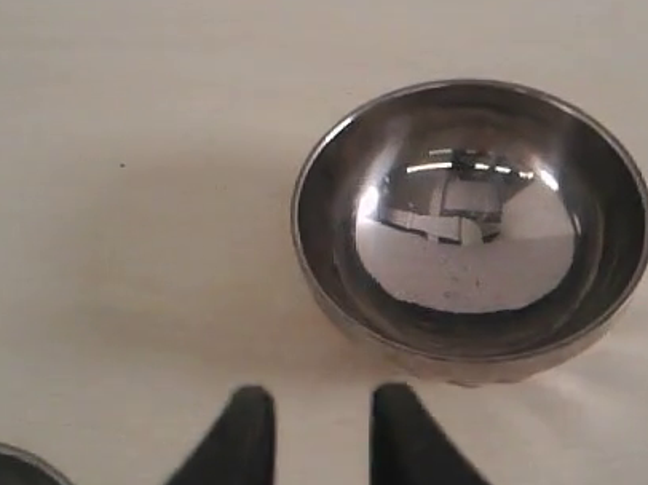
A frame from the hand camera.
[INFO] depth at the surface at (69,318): 37 cm
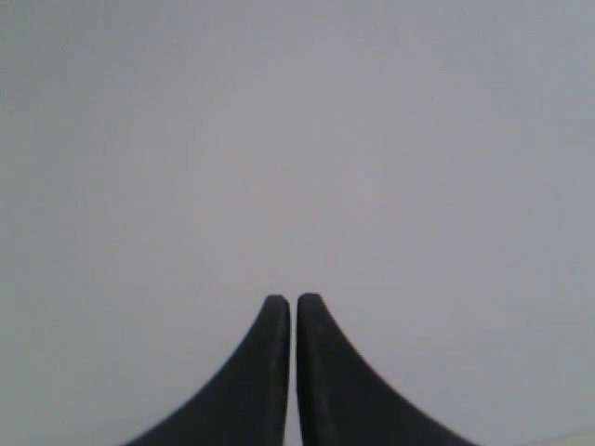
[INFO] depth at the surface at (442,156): 64 cm
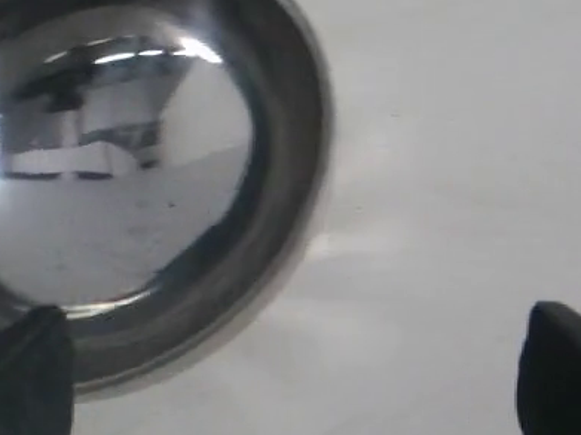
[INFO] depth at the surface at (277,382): 23 cm
